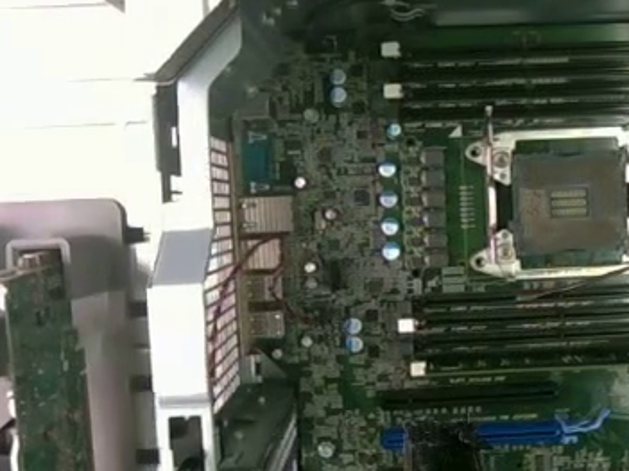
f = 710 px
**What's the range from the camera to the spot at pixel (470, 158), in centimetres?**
35.2 centimetres or so.

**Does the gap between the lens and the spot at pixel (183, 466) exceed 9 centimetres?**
yes

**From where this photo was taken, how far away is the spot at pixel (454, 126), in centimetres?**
Close to 35.3 centimetres.

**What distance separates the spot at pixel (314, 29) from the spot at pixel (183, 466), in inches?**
Close to 8.4 inches.

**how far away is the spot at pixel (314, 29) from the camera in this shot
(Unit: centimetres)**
Around 34.3 centimetres.

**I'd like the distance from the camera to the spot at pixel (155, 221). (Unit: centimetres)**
It's roughly 23.1 centimetres from the lens.

